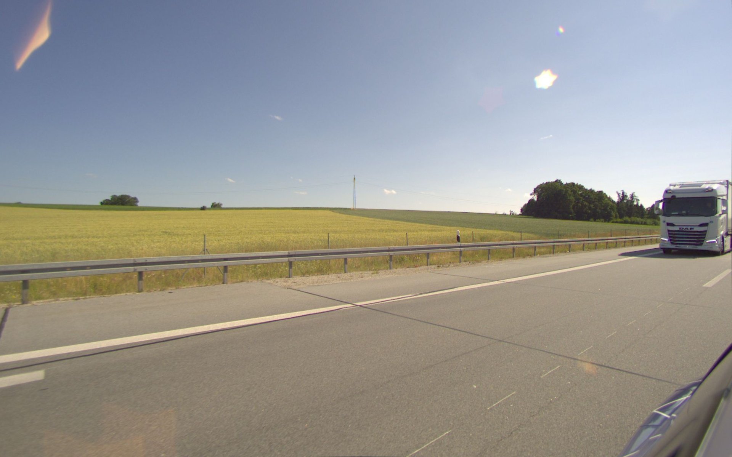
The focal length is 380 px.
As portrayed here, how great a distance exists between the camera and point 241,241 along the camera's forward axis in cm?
2660

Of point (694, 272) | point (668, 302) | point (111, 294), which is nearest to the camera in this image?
point (668, 302)

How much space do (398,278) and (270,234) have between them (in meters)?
23.4

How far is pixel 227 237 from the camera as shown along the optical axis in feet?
94.5

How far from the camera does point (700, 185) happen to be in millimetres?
19905

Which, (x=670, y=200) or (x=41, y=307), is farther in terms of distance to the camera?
(x=670, y=200)

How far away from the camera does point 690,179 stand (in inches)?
873

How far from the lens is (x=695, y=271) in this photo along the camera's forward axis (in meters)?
12.4

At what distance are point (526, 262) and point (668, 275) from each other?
4612 mm

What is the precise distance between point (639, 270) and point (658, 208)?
38.6 ft

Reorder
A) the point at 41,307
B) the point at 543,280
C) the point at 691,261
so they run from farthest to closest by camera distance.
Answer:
1. the point at 691,261
2. the point at 543,280
3. the point at 41,307

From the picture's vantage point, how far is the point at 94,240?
24060 mm

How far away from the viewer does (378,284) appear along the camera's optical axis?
31.2 feet

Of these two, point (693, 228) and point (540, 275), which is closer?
point (540, 275)

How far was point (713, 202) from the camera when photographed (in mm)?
20002

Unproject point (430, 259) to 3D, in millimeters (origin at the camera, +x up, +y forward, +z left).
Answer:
(-1514, 17056, -3134)

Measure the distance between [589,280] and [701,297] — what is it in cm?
246

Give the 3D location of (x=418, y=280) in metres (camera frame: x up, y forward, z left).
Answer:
(-1.46, 10.10, -1.54)

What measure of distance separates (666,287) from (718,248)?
14538 mm

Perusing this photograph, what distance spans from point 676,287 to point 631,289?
1.37 meters

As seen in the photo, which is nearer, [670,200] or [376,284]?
[376,284]

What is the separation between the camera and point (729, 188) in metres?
20.0

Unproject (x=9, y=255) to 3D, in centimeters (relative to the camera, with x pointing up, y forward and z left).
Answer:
(-149, 1851, 1721)
